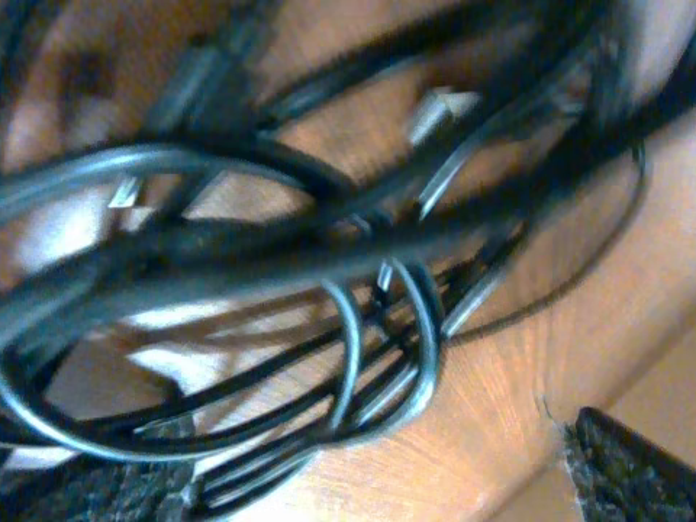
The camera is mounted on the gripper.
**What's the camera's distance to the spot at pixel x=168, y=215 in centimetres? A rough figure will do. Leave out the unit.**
7

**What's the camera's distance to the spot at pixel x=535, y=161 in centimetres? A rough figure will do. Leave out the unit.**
12

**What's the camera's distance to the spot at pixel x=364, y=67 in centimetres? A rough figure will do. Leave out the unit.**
8

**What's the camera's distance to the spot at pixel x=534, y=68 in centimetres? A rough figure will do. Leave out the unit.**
10

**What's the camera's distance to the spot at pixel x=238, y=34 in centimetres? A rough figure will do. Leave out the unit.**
6

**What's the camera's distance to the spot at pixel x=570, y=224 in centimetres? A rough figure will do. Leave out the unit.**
16

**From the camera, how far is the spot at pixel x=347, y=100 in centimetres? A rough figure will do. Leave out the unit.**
8

